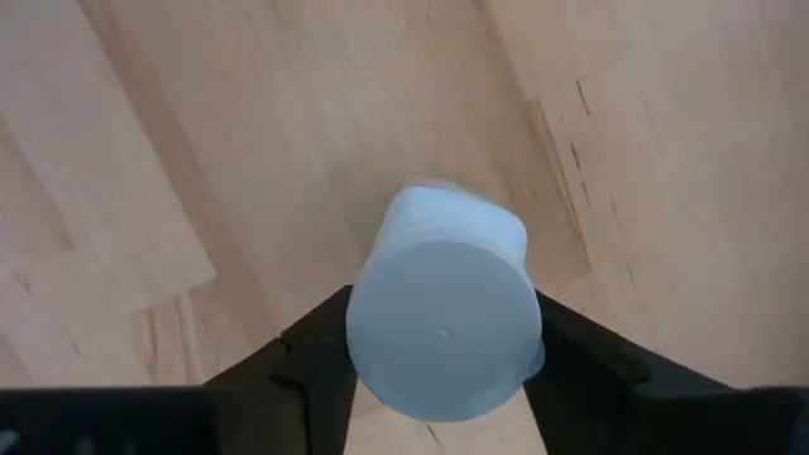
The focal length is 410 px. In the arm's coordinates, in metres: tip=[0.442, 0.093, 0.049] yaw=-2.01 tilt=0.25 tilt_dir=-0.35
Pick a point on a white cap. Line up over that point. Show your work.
White cap: at (445, 320)
Where the gripper would land: (441, 299)
Error right in the image ≈ -0.002 m
Error up in the image ≈ 0.005 m, ignoring height (the point only appears below the landing spot because of the viewpoint)
Image right, in the arm's axes = (cos(yaw), sin(yaw)) = (cos(-2.01), sin(-2.01)) = (-0.425, -0.905)
Image up, in the arm's axes = (-sin(yaw), cos(yaw)) = (0.905, -0.425)
Move = error right × image right + error up × image up = -0.002 × (-0.425, -0.905) + 0.005 × (0.905, -0.425) = (0.005, 0.000) m
Goal = tip + move = (0.442, 0.093) + (0.005, 0.000) = (0.447, 0.093) m
Length of the move = √(0.005² + 0.000²) = 0.005 m
Lined up before moving (within 0.02 m)? 0.005 < 0.02, so yes
